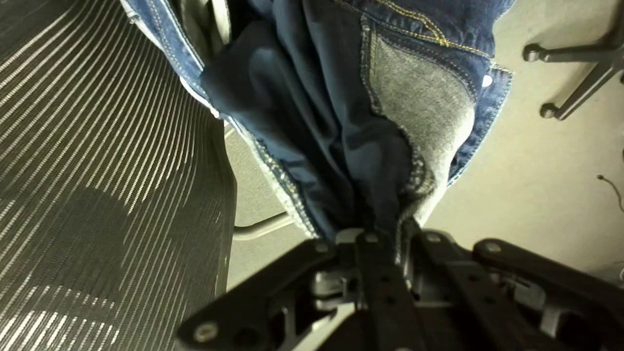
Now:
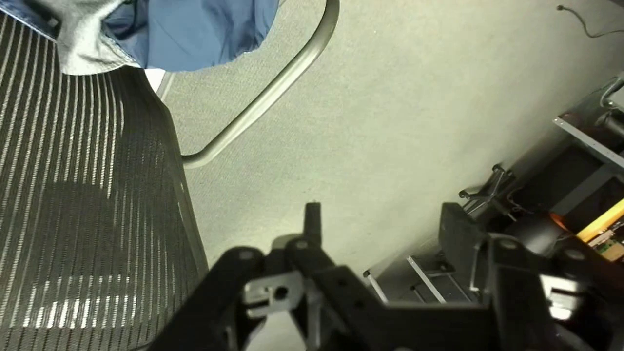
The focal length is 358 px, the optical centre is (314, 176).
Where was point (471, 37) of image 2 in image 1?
[510, 177]
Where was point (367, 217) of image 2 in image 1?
hidden
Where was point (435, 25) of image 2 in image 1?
[480, 158]
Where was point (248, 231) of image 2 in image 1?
hidden
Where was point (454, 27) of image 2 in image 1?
[497, 164]
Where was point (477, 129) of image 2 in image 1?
hidden
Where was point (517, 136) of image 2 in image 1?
hidden
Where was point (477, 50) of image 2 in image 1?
[513, 191]
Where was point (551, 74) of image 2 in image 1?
[577, 233]
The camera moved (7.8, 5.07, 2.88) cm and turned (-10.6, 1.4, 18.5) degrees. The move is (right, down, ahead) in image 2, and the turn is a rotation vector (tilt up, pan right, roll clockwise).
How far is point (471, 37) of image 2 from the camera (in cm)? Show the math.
Match in image 1: (510, 177)
Lens distortion: small
With the camera's turn undone = (510, 177) rotated by (10.6, -1.4, -18.5) degrees = (484, 49)
Parallax in x = 484 - 471 = 13 px
Pixels from centre = 484 - 314 = 170 px
Depth = (focal length * move right - pixels from centre * move ahead) / parallax = (358 * 7.8 - 170 * 2.88) / 13 = (2792.4 - 489.6) / 13 = 2302.8 / 13 = 177.1 cm
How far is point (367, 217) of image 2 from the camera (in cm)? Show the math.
Match in image 1: hidden, so can't triangulate
Depth by eye: about 262.5 cm
